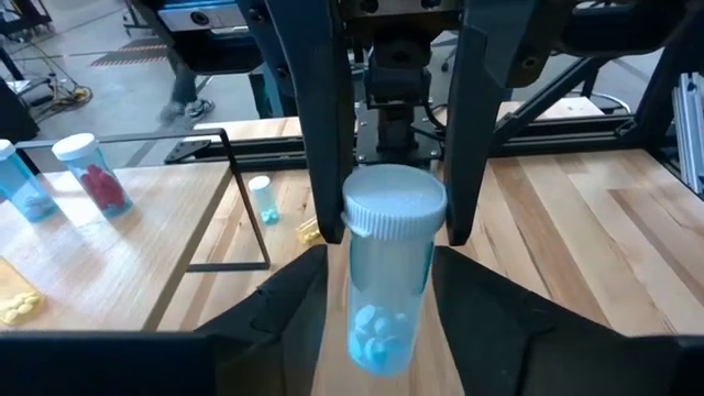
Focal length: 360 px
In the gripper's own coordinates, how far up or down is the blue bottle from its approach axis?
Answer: down by 0.6 cm
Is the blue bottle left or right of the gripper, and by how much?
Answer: left by 0.1 cm
